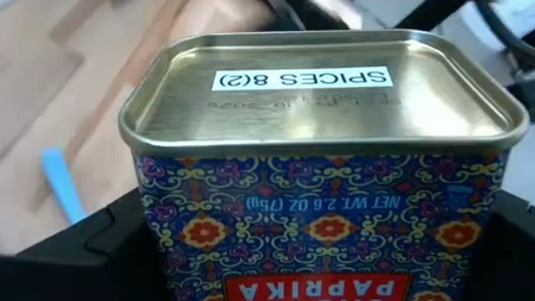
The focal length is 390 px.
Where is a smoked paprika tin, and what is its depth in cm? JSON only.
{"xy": [321, 139], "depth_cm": 5.8}
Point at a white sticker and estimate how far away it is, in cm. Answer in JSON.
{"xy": [358, 76], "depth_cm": 7.4}
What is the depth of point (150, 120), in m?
0.064
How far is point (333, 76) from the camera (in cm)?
7.5
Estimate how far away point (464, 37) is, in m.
3.551
